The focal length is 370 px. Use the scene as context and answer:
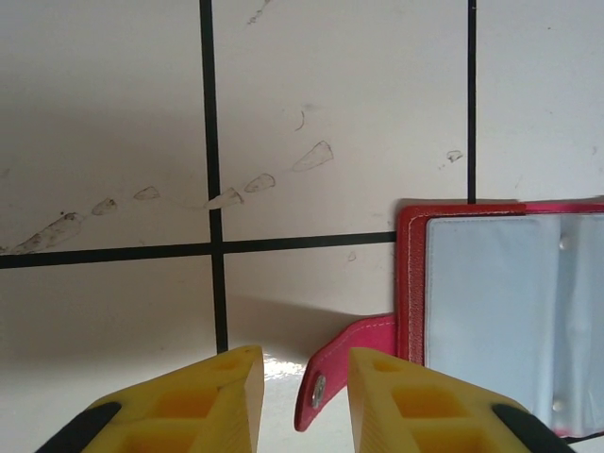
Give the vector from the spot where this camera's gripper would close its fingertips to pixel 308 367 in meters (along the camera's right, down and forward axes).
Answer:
(0.001, 0.015, 0.038)

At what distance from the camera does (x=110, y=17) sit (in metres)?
0.111

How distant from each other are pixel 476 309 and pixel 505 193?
0.049 metres

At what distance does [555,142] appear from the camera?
0.157 m

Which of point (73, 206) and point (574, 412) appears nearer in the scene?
point (73, 206)

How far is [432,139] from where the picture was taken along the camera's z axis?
14.1cm

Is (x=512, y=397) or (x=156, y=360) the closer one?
(x=156, y=360)

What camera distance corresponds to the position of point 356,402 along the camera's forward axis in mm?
81

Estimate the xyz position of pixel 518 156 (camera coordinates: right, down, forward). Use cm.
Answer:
(9.0, -3.0, 15.2)

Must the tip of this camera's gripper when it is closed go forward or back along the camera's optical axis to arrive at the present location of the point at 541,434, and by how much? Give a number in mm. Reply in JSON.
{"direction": "back", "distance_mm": 39}

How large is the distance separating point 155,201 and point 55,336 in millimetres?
51

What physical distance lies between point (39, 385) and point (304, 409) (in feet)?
0.274

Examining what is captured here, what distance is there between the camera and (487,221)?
14.3cm

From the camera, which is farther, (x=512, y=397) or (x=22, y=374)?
(x=512, y=397)

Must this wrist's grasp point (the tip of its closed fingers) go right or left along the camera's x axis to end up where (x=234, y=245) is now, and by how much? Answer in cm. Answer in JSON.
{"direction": "left", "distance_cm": 2.3}

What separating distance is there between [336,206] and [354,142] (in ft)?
0.077

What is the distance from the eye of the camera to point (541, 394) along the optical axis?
0.156 metres

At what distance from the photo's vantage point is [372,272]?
13.9 cm

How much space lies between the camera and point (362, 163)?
0.442 ft

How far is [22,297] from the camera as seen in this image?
110 millimetres

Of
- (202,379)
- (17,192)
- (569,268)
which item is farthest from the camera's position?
(569,268)

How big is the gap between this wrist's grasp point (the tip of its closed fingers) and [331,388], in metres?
0.050

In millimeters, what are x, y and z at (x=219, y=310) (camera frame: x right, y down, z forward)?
(-27, 28, 125)

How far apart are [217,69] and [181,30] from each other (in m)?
0.015

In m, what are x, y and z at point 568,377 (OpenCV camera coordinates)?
(0.115, 0.064, 0.159)

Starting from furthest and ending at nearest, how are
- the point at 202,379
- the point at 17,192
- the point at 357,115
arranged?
the point at 357,115
the point at 17,192
the point at 202,379

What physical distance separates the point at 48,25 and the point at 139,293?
0.083m
